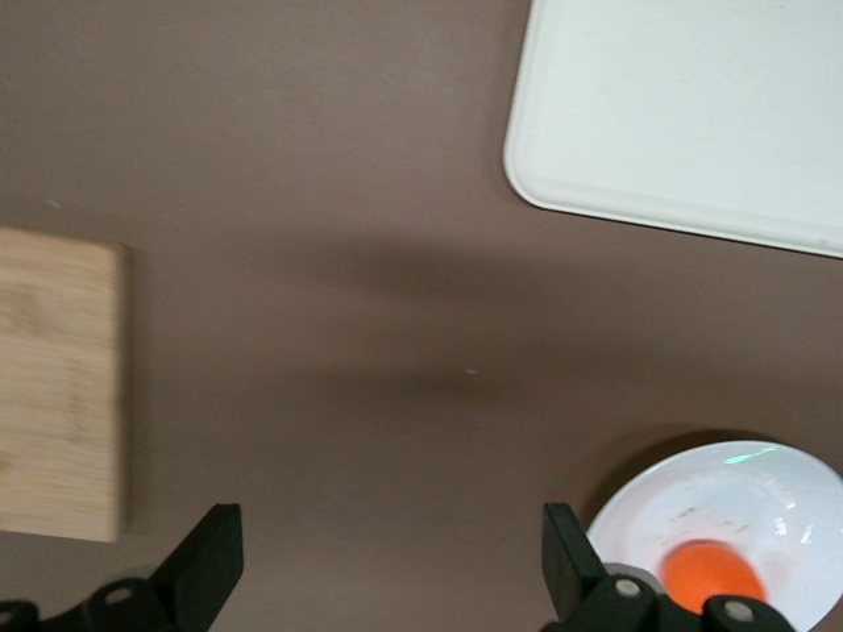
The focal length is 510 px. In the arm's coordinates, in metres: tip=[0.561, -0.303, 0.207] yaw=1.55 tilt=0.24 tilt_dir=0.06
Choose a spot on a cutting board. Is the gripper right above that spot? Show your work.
Cutting board: at (62, 310)
Spot straight below the gripper: (405, 310)
Offset right in the picture: about -0.233 m
Offset up in the picture: about 0.011 m
Picture right, in the arm's axes = (cos(yaw), sin(yaw)) = (cos(1.55), sin(1.55)) = (0.021, 1.000)
Picture up, in the arm's axes = (-sin(yaw), cos(yaw)) = (-1.000, 0.021)
Move = offset right * picture right + offset up * picture up = -0.233 * (0.021, 1.000) + 0.011 * (-1.000, 0.021) = (-0.016, -0.233) m
Goal = tip + move = (0.561, -0.303) + (-0.016, -0.233) = (0.545, -0.536) m
Length of the move = sqrt((-0.016)^2 + (-0.233)^2) = 0.234 m
Lined up (within 0.02 m)? 0.234 >= 0.02, so no
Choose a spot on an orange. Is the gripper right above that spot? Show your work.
Orange: at (701, 569)
Spot straight below the gripper: (405, 310)
Offset right in the picture: about 0.231 m
Offset up in the picture: about -0.211 m
Picture right, in the arm's axes = (cos(yaw), sin(yaw)) = (cos(1.55), sin(1.55)) = (0.021, 1.000)
Picture up, in the arm's axes = (-sin(yaw), cos(yaw)) = (-1.000, 0.021)
Move = offset right * picture right + offset up * picture up = 0.231 * (0.021, 1.000) + (-0.211) * (-1.000, 0.021) = (0.216, 0.227) m
Goal = tip + move = (0.561, -0.303) + (0.216, 0.227) = (0.777, -0.076) m
Length of the move = sqrt(0.216^2 + 0.227^2) = 0.313 m
Lined up (within 0.02 m)? 0.313 >= 0.02, so no
